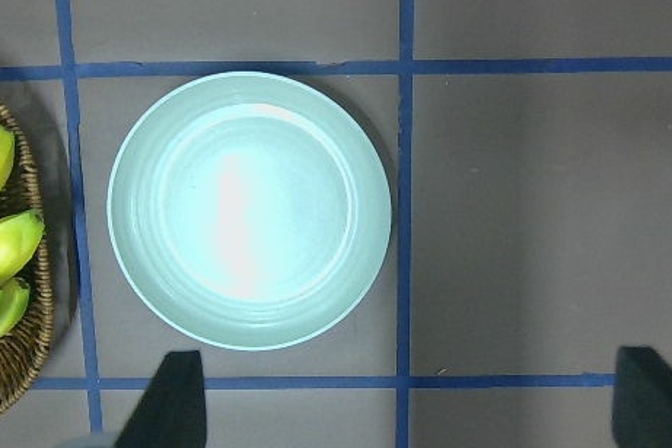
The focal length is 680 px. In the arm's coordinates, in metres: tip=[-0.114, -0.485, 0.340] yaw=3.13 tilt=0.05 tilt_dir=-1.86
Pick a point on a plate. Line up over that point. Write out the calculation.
Plate: at (251, 202)
Where the gripper would land: (379, 182)
Offset right in the picture ≈ -0.093 m
Offset up in the picture ≈ -0.015 m
Picture right, in the arm's axes = (cos(yaw), sin(yaw)) = (cos(3.13), sin(3.13)) = (-1.000, 0.012)
Picture up, in the arm's axes = (-sin(yaw), cos(yaw)) = (-0.012, -1.000)
Move = offset right · picture right + offset up · picture up = -0.093 · (-1.000, 0.012) + (-0.015) · (-0.012, -1.000) = (0.093, 0.014) m
New position = tip + move = (-0.114, -0.485) + (0.093, 0.014) = (-0.021, -0.471) m
Distance to move = √(0.093² + 0.014²) = 0.094 m
Lined up to begin with (within 0.02 m)? 0.094 ≥ 0.02, so no
